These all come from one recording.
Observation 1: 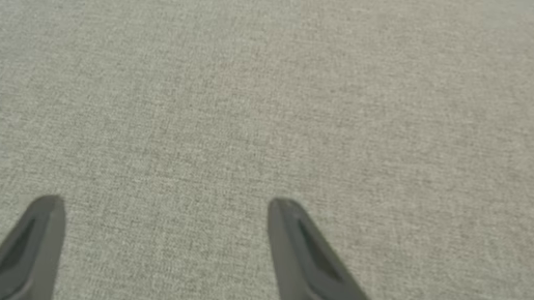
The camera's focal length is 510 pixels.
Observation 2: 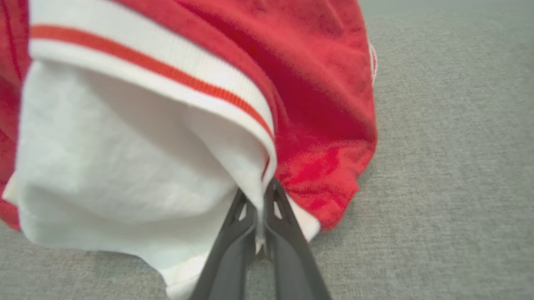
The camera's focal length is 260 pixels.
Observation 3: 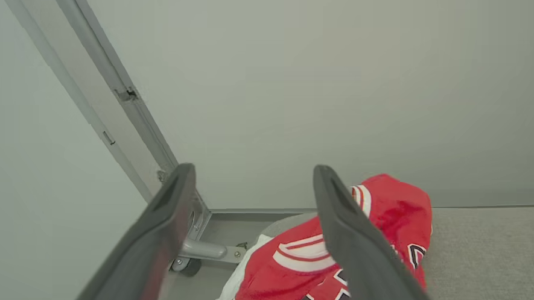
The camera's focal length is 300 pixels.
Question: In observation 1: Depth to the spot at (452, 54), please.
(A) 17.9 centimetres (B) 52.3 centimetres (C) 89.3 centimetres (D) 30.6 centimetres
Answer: D

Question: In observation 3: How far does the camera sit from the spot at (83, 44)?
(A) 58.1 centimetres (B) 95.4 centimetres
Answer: A

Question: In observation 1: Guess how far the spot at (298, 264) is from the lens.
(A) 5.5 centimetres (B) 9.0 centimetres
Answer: B

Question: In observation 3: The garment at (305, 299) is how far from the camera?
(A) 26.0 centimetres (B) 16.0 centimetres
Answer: A

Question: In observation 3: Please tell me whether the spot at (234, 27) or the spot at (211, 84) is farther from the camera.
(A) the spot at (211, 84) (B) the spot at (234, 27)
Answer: A

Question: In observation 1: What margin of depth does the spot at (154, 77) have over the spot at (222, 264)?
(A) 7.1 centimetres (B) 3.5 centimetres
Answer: A

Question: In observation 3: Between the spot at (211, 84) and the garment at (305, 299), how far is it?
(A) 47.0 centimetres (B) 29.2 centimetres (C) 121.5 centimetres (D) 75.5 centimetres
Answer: A

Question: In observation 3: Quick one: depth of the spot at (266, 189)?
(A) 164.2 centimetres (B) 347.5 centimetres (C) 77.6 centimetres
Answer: C

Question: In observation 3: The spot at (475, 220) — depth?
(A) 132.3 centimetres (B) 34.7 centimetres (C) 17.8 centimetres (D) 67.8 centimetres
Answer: B

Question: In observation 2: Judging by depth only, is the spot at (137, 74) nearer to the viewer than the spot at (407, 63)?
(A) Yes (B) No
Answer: A

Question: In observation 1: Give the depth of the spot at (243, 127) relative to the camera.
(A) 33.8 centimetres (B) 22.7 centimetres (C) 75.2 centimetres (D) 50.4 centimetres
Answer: B

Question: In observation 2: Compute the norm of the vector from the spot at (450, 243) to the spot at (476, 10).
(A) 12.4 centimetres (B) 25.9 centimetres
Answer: B

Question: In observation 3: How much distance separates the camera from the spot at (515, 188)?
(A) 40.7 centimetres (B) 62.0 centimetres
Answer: B

